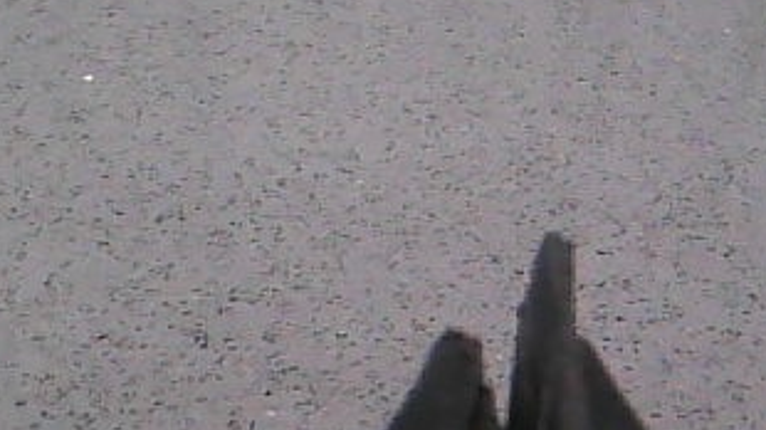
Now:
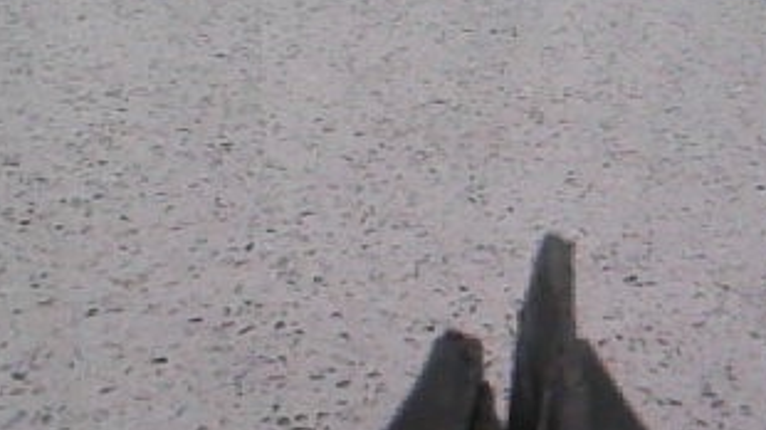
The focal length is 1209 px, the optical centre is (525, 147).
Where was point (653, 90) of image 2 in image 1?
[317, 268]
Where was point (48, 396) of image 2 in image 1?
out of view
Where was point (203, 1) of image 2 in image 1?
out of view
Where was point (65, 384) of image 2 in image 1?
out of view
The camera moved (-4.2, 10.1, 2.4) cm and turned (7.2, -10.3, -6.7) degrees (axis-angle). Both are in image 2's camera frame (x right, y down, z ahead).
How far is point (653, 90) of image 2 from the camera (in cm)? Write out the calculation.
Match in image 1: (317, 268)
Lens distortion: small
Without the rotation = (317, 268) rotated by (-7.2, 10.3, 6.7) degrees = (513, 408)
Disparity in y = 408 − 90 = 318 px
Pixels from centre = 408 − 147 = 261 px
Depth = (focal length × move down − pixels from centre × move ahead) ÷ disparity = (1209 × 10.1 − 261 × 2.4) ÷ 318 = (12210.9 − 626.4) ÷ 318 = 11584.5 ÷ 318 = 36.4 cm
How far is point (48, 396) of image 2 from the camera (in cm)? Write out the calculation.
Match in image 1: out of view, so can't triangulate
Estimated depth ≈ 21.8 cm
